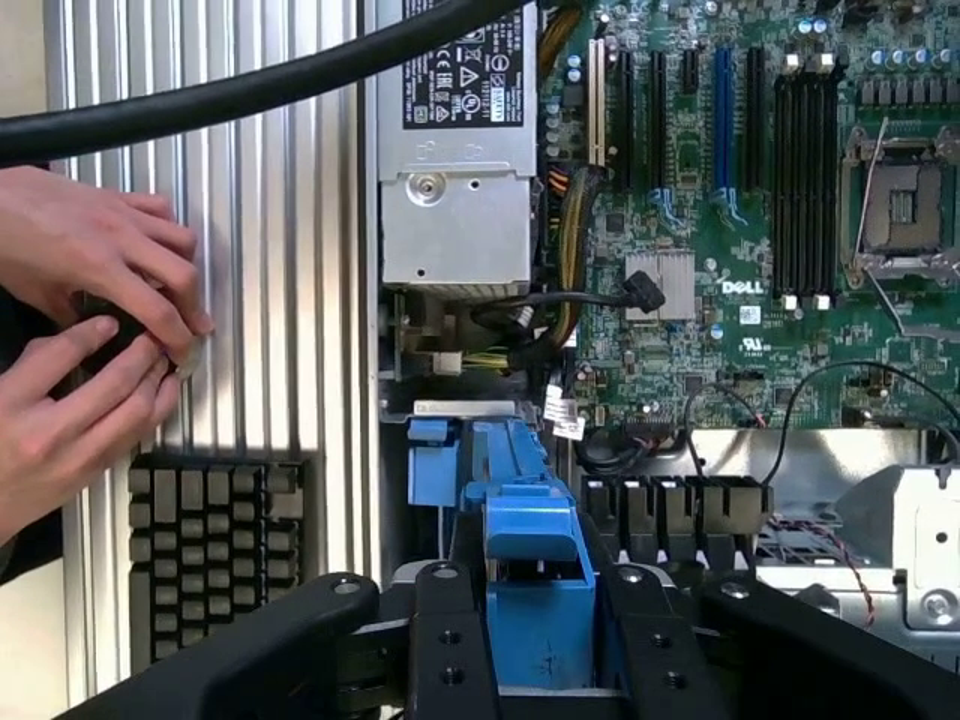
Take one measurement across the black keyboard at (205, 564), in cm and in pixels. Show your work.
Actual size ≈ 12.0 cm
Opposite edges: (134, 564), (300, 564)
Size in pixels = 300 - 134 = 166 px
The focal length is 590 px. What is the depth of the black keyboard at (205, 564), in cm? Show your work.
Distance = focal length × actual size / size in pixels = 590 × 12.0 / 166 = 42.7 cm
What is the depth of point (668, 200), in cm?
37.4
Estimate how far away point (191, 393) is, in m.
0.435
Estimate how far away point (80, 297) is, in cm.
38.9
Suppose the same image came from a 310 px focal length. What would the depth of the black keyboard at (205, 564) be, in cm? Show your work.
Distance = focal length × actual size / size in pixels = 310 × 12.0 / 166 = 22.4 cm
